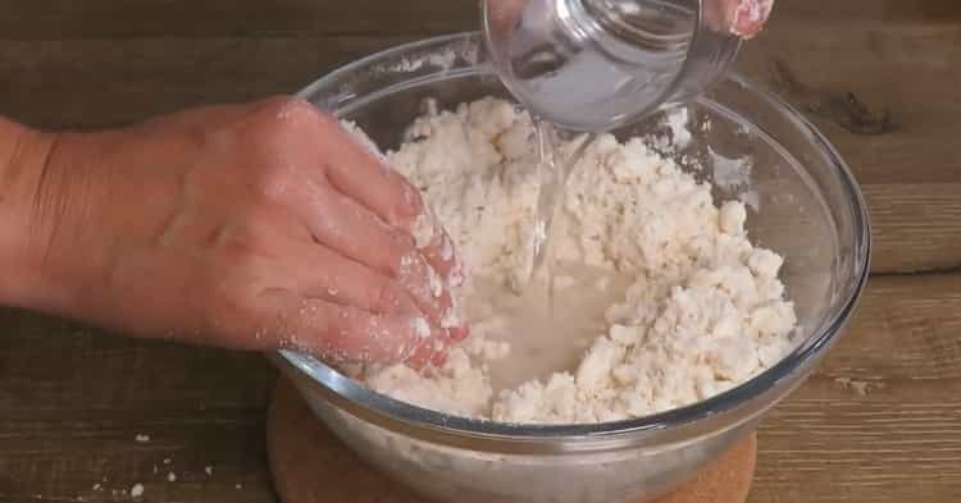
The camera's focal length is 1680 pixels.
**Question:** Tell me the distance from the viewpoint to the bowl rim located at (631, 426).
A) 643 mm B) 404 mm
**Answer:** A

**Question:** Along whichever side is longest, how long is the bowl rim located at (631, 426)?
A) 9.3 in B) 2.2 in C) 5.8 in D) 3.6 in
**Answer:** A

